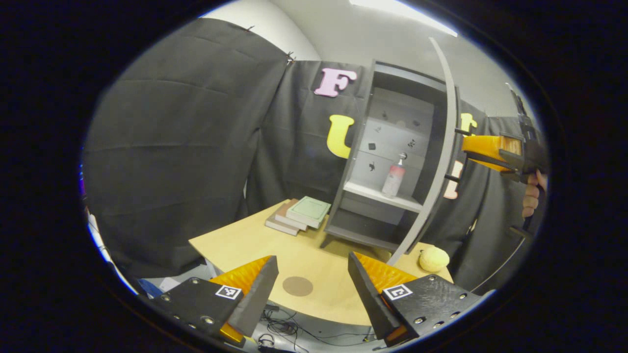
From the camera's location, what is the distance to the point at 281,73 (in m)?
1.033

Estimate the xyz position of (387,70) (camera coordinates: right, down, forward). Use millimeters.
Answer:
(332, -538, 463)

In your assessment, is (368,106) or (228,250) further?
(368,106)

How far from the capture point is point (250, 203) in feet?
4.066

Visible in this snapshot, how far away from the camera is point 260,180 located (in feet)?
3.859

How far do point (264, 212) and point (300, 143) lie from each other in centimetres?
58.3

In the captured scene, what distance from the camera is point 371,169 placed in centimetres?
80.9

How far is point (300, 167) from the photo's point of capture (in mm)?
1105

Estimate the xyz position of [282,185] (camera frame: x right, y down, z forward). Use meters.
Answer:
(-0.226, 0.058, 1.173)

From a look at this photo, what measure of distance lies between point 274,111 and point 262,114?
9.8 centimetres

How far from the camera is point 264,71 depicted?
2.937ft

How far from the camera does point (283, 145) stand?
1.102 meters

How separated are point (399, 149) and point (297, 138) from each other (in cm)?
69.0

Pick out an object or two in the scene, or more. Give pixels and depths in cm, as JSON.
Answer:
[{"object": "wooden table", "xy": [235, 240], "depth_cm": 55.6}, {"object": "round brown coaster", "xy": [297, 286], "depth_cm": 40.6}, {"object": "dark cabinet", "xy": [365, 147], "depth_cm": 80.1}, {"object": "pink bottle", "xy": [393, 177], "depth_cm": 55.7}]

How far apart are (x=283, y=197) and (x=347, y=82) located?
44.90 inches

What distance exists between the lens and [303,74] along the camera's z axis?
1.018 meters

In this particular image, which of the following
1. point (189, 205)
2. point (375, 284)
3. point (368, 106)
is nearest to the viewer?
point (375, 284)

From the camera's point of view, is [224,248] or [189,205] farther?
[189,205]
